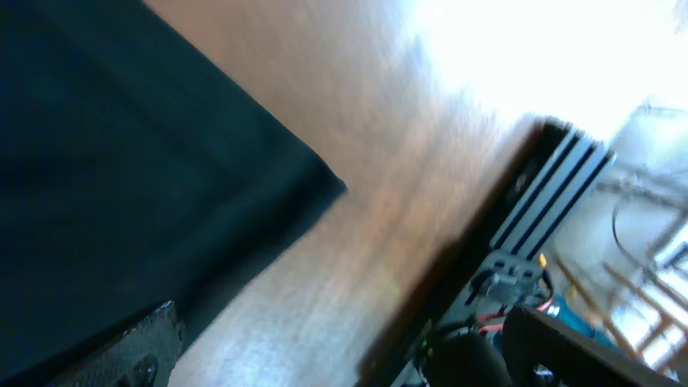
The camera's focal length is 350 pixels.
Prompt: If you measured from the camera, would point column 569, row 169 or point column 212, row 190 be closer?
Response: point column 212, row 190

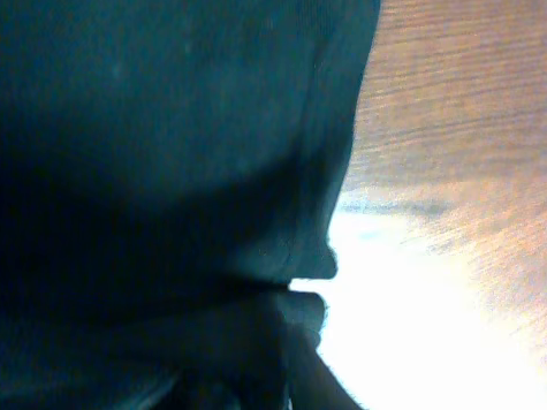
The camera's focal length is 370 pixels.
Prompt: If you measured from the camera, would point column 349, row 36 or point column 175, row 17 be closer?
Response: point column 175, row 17

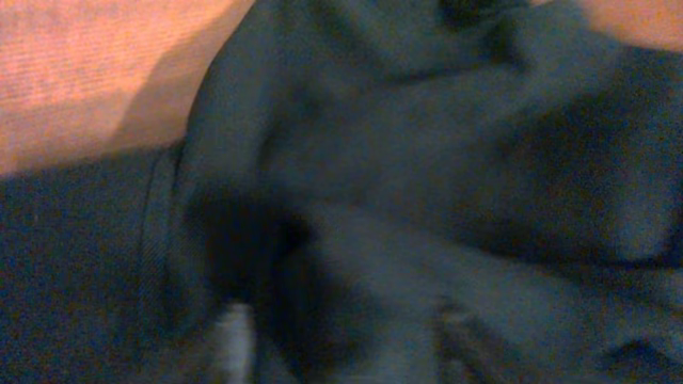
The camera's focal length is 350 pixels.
Prompt: If you measured from the camera, would point column 431, row 180 or point column 489, row 353 be closer?
Response: point column 489, row 353

